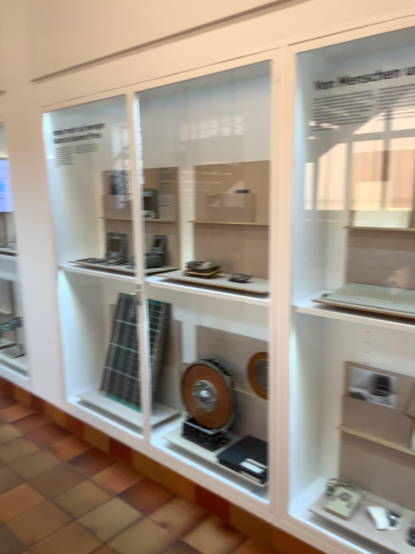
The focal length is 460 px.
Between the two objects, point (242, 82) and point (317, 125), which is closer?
point (317, 125)

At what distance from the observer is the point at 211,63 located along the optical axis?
6.32 feet

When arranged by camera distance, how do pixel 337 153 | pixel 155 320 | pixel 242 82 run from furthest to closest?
pixel 155 320, pixel 242 82, pixel 337 153

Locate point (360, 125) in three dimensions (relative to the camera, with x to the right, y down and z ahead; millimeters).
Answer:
(655, -617, 1948)

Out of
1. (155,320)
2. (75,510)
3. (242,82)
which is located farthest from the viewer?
(155,320)

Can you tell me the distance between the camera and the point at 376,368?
204 centimetres

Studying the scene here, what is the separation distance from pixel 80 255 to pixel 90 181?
20.6 inches

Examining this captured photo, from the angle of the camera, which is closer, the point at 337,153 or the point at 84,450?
the point at 337,153

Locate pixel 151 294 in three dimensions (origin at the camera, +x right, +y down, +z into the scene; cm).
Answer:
(-31, 13, 261)

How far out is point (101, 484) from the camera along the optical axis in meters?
2.58

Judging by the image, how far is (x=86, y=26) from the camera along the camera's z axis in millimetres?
2371

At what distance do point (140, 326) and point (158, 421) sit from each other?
2.54ft

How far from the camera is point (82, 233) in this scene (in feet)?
10.7

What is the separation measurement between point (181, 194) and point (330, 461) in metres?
1.62

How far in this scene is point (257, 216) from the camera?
2.29 meters

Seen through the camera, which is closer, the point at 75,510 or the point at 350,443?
the point at 350,443

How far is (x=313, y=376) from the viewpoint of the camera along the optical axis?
2.24 metres

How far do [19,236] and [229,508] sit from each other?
7.35 feet

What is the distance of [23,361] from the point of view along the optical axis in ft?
12.2

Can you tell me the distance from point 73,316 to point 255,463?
1.69 meters

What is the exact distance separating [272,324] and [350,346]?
1.55 feet

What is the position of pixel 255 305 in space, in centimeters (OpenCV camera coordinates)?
(23, 16, 215)

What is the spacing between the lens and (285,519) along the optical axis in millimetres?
2025
